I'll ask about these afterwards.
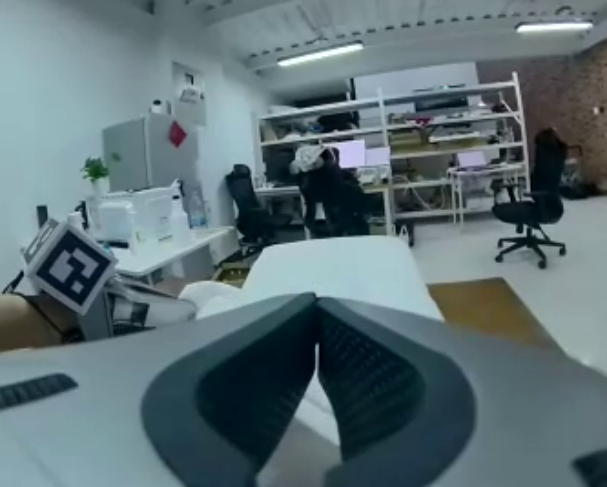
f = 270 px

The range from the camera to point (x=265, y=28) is 276 cm.
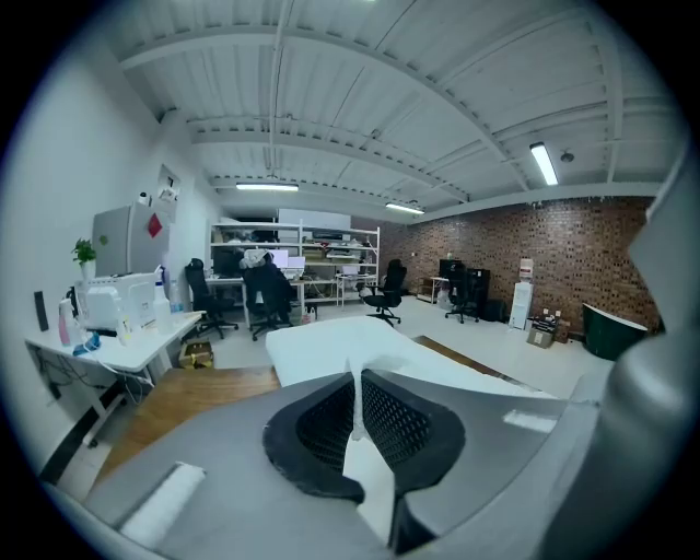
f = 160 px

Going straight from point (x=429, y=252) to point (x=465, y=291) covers 226 cm.
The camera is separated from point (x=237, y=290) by 302 cm.
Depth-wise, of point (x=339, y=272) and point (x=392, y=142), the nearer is point (x=392, y=142).
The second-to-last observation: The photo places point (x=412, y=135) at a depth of 330 cm.
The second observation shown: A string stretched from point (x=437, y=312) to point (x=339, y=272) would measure 246 cm.
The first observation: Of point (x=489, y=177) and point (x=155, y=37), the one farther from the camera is point (x=489, y=177).
